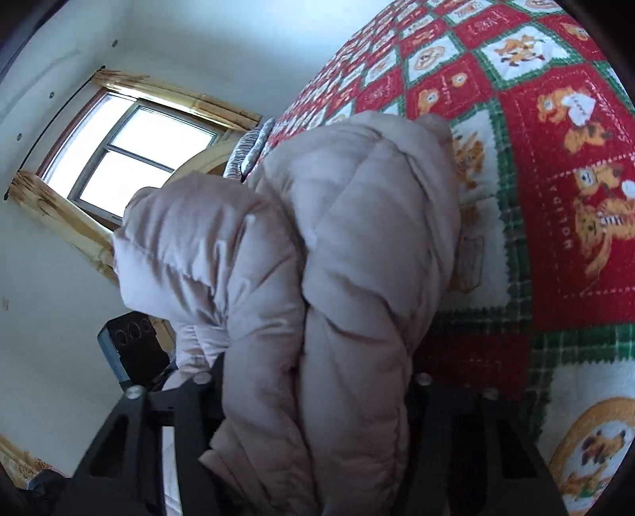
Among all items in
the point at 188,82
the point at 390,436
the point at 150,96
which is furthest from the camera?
the point at 188,82

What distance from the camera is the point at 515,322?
0.224 feet

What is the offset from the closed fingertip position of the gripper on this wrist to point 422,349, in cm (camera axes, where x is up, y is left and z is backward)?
(-0.2, -5.3, 2.5)

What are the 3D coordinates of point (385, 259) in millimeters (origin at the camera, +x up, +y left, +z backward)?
(4, -23, -72)

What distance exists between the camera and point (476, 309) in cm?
8.6

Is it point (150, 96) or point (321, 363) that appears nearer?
point (321, 363)

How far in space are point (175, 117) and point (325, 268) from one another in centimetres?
236.3

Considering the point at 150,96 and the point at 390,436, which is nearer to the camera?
the point at 390,436

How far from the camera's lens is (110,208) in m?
1.339

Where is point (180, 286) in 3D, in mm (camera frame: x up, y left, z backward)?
(-6, 53, -89)

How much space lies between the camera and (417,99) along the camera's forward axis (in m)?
0.158

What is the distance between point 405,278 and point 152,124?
2412mm

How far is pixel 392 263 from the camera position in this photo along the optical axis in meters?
0.072

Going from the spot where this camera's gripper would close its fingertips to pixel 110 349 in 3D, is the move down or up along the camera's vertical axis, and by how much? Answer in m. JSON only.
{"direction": "down", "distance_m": 0.049}

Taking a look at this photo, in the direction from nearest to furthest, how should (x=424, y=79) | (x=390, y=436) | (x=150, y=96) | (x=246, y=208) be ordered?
1. (x=390, y=436)
2. (x=246, y=208)
3. (x=424, y=79)
4. (x=150, y=96)

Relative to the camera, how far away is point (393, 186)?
0.242 feet

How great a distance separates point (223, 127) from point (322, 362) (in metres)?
2.270

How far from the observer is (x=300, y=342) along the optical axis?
0.072m

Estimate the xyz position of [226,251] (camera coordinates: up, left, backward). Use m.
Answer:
(0.007, 0.030, -0.084)

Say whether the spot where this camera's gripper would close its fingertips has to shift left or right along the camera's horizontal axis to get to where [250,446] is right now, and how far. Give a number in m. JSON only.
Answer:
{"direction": "left", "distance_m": 0.018}

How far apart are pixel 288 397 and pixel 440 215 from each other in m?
0.079

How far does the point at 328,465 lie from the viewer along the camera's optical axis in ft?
0.177

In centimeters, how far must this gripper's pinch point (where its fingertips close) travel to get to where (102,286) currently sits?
178.6

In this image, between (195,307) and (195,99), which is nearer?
(195,307)

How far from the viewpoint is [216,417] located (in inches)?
2.44

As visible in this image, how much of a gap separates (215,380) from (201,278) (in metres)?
0.039

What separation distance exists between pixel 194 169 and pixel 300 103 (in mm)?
1087
